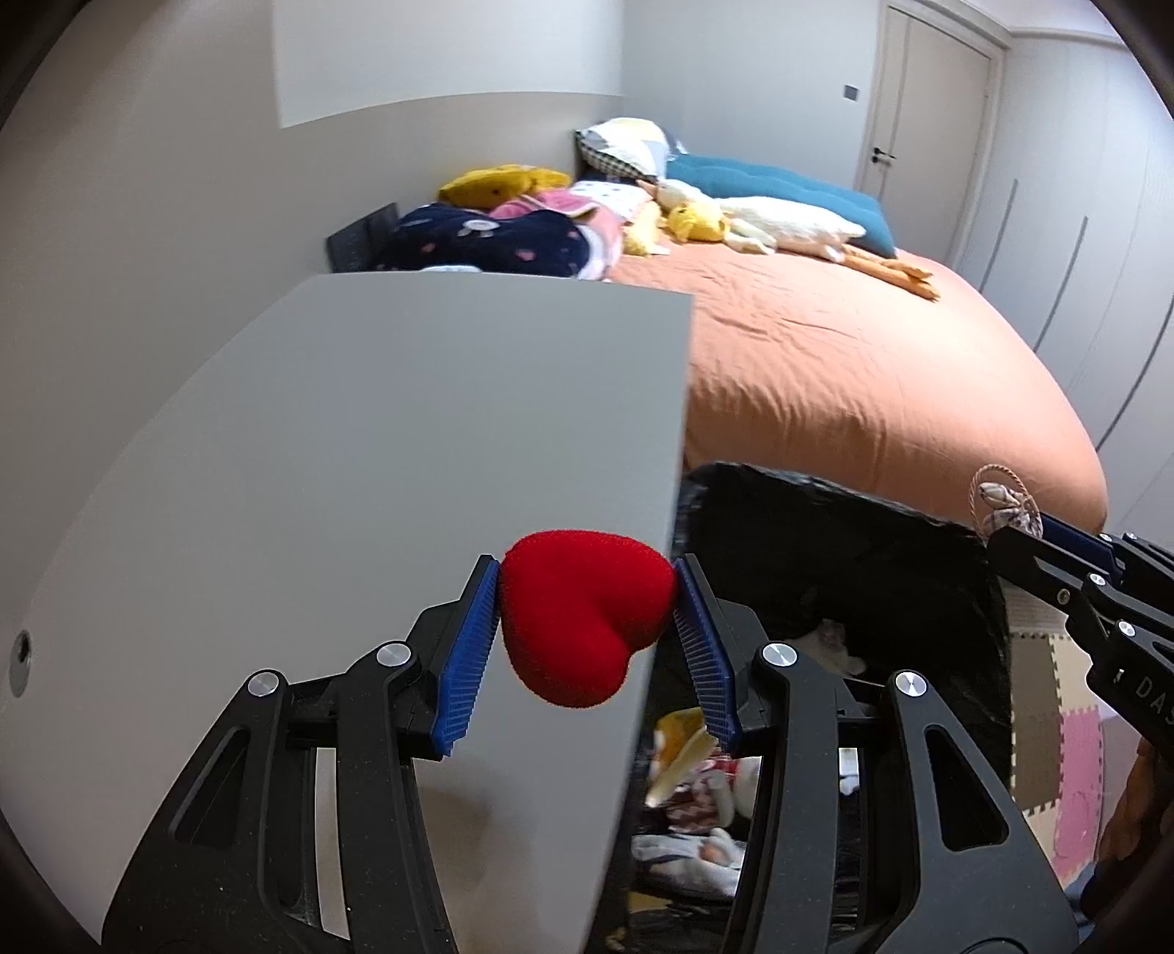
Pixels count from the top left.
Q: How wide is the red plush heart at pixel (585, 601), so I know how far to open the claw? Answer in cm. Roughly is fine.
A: 4
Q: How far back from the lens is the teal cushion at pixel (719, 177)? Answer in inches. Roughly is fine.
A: 59
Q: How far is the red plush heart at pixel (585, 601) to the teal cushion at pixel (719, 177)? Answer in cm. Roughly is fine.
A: 192
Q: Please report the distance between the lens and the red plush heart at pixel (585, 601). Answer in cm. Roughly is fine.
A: 10
